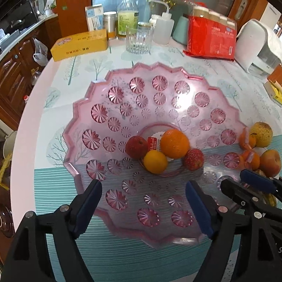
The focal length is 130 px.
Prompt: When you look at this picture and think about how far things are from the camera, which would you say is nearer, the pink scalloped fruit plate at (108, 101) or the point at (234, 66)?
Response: pink scalloped fruit plate at (108, 101)

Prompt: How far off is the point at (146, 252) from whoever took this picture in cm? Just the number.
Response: 15.1

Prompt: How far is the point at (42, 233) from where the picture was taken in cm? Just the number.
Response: 5.3

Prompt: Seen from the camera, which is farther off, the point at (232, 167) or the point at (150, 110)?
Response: point at (150, 110)

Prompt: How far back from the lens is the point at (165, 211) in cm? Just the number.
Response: 14.8

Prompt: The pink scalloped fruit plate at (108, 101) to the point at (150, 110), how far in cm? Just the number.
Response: 7.9

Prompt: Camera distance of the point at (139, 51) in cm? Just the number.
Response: 33.7

